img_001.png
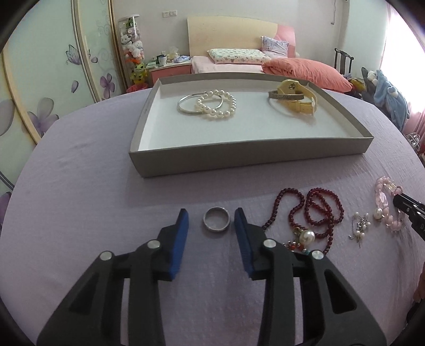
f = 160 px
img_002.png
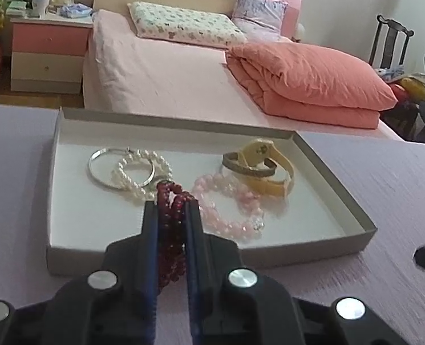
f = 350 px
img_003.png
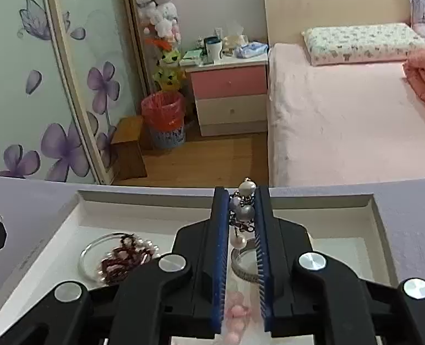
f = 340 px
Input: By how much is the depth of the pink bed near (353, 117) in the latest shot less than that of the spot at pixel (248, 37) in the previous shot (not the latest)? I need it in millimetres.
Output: 905 mm
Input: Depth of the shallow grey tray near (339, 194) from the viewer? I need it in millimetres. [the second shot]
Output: Roughly 412 mm
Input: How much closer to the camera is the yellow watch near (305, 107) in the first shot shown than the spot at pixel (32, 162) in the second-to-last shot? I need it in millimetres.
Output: 116 mm
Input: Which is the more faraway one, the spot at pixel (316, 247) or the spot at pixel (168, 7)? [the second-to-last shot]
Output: The spot at pixel (168, 7)
